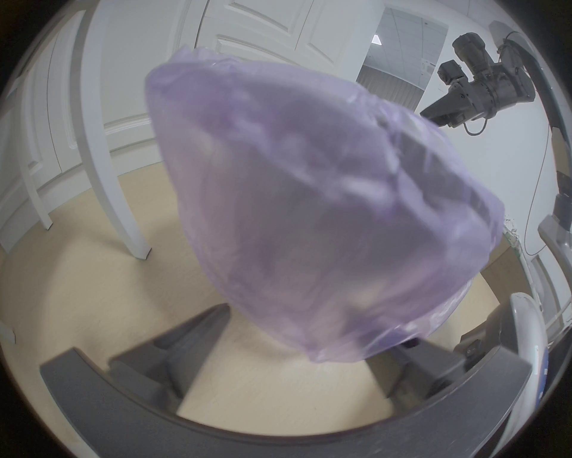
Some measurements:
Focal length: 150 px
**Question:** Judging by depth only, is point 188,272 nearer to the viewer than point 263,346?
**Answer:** nope

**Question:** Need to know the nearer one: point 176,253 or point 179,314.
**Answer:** point 179,314

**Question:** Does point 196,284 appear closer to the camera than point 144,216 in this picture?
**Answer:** yep

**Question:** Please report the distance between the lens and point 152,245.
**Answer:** 22 cm

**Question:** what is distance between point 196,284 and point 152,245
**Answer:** 12 cm

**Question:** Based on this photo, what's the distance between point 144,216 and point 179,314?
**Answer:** 22 cm

